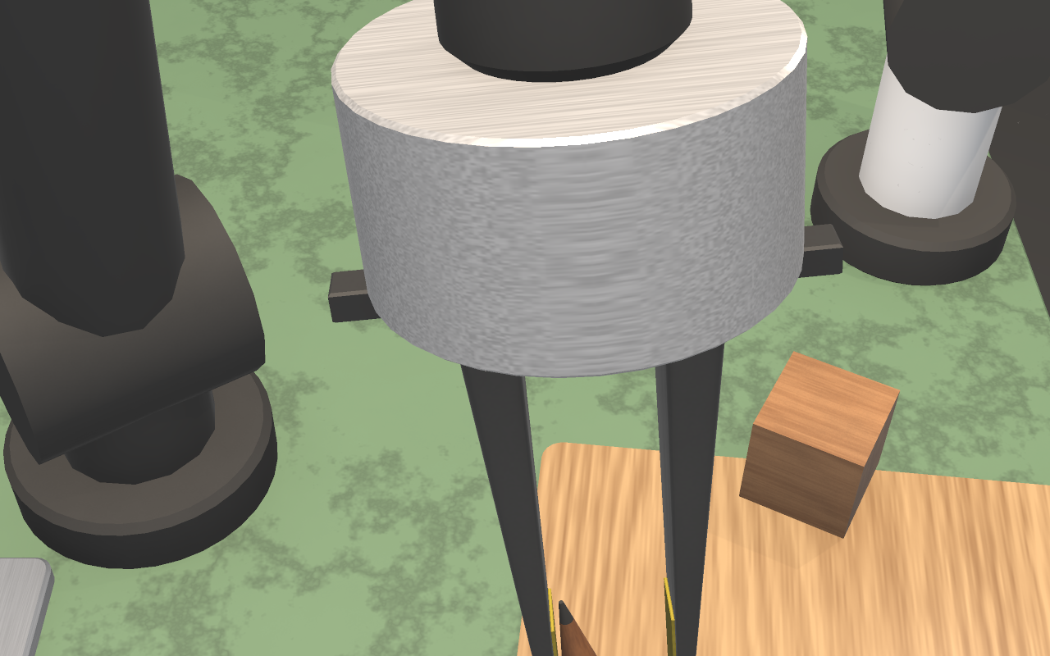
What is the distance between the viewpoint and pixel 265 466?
72.3 centimetres

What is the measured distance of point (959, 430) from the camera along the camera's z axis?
776mm

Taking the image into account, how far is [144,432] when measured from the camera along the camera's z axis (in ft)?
2.214

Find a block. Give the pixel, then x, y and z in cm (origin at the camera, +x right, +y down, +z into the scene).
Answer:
(817, 443), at (14.2, 5.6, 69.0)

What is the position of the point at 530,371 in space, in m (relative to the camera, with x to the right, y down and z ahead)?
(0.001, 0.007, 0.216)

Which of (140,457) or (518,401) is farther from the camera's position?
(140,457)

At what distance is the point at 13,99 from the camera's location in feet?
1.681

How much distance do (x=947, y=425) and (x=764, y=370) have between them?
0.104 m

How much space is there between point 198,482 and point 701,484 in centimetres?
47.9

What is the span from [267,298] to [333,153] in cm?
14.2

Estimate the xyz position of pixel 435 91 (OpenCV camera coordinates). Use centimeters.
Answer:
(-1.3, -3.6, 21.3)

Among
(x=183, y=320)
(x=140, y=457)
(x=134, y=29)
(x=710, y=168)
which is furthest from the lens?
(x=140, y=457)

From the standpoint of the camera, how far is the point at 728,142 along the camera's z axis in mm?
203

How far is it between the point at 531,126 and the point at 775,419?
521 millimetres

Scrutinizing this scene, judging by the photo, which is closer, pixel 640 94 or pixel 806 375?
pixel 640 94

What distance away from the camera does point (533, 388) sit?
2.604ft

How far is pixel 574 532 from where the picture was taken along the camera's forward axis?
720 millimetres

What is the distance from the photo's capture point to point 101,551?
68.8 centimetres
